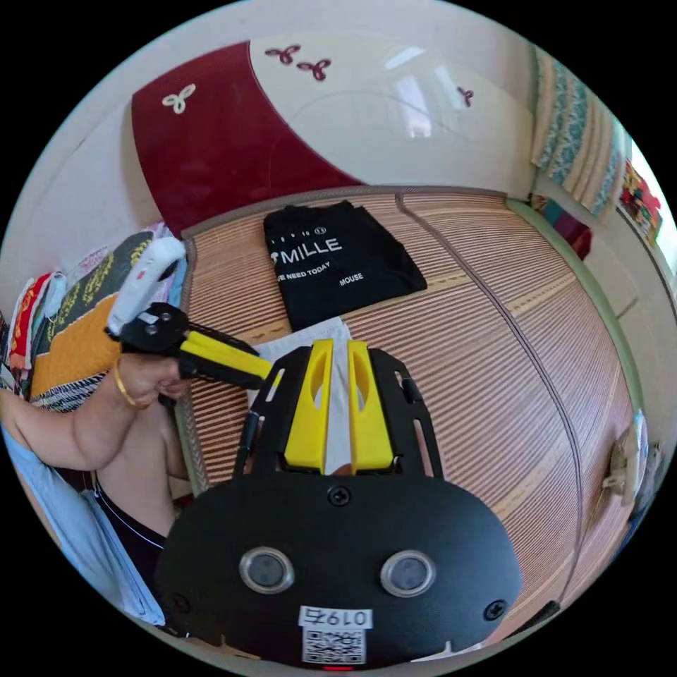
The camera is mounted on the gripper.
pixel 345,316 z distance from camera ... 33 cm
distance between pixel 506,453 and pixel 345,316 ... 37 cm
pixel 302,228 vs pixel 386,337 farther ... Pixel 302,228
pixel 477,393 distance to camera ... 28 cm
measured distance pixel 302,228 to pixel 386,337 ... 34 cm
d_depth(pixel 435,278, pixel 230,323) ... 5 cm
